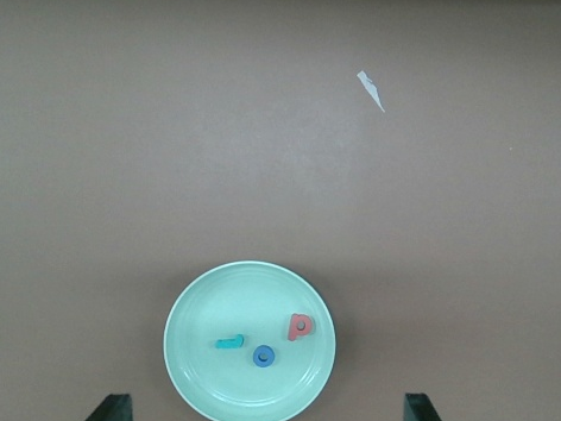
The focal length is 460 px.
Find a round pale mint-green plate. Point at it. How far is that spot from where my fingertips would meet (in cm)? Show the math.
Where the fingertips would meet: at (269, 404), depth ≈ 16.4 cm
Round pale mint-green plate: at (251, 299), depth ≈ 55.0 cm
Ahead = object depth - fingertip depth = 55.0 - 16.4 = 38.6 cm
Right of the fingertips ≈ -4.6 cm
Down from the fingertips ≈ 2.0 cm
Distance = √(ahead² + right² + down²) = √(38.6² + (-4.6)² + 2.0²) = 38.9 cm
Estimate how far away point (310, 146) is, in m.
0.545
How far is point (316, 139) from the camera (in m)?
0.545
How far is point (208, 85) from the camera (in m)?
0.536
